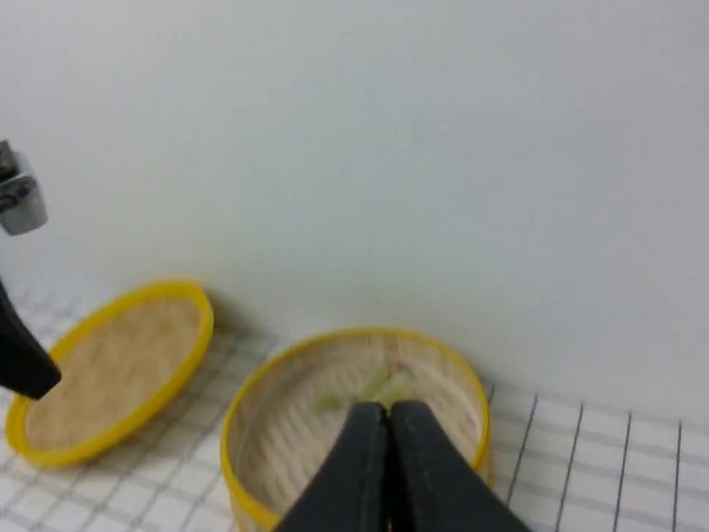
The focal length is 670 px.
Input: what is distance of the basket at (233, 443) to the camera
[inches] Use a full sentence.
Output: Measured from the camera, the basket at (233, 443) is 24.2 inches away.
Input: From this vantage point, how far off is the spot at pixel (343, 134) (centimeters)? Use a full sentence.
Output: From where the picture was taken, the spot at pixel (343, 134) is about 60.4 centimeters away.
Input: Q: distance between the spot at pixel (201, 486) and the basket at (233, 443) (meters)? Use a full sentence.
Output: The segment joining the spot at pixel (201, 486) and the basket at (233, 443) has a length of 0.089 meters.
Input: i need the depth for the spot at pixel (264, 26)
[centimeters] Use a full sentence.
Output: The camera is separated from the spot at pixel (264, 26) by 57.0 centimeters.
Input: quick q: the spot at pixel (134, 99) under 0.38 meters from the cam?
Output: no
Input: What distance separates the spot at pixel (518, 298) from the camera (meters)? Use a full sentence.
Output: Seen from the camera, the spot at pixel (518, 298) lies at a depth of 0.632 meters.
